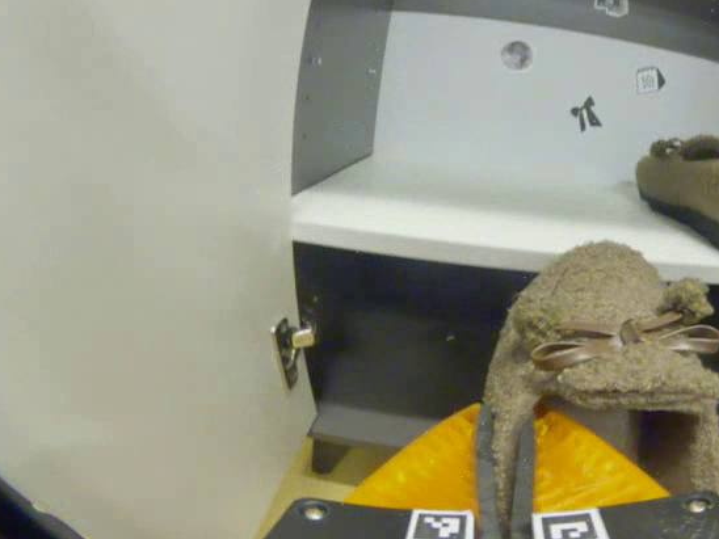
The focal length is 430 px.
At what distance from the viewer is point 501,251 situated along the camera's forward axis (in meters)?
0.15

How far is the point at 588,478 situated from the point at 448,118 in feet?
0.86

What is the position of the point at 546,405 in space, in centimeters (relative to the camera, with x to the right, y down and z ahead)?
(5.3, 5.0, 11.4)

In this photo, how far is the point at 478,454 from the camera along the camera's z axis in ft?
0.34

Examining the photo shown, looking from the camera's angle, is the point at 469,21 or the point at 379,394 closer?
the point at 469,21

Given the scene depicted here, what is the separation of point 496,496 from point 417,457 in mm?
28

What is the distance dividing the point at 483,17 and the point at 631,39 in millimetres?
109

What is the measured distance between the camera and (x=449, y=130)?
27.7 cm

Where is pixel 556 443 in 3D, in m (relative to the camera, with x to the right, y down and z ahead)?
(0.050, 0.059, 0.100)

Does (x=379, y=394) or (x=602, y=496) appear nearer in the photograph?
(x=602, y=496)

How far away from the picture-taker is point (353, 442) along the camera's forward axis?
267 millimetres

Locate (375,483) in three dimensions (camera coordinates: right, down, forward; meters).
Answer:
(-0.001, 0.063, 0.096)

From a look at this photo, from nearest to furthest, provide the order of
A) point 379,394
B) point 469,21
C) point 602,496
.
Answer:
point 602,496, point 469,21, point 379,394

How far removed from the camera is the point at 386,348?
35.7 cm

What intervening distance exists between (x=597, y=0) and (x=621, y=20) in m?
0.02

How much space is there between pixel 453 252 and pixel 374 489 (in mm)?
104

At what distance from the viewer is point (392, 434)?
26.9 centimetres

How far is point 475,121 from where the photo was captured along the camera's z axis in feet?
0.88

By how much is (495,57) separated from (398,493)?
0.925ft

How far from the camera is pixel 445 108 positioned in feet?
0.88

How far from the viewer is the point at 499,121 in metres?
0.26

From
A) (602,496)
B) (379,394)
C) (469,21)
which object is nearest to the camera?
(602,496)
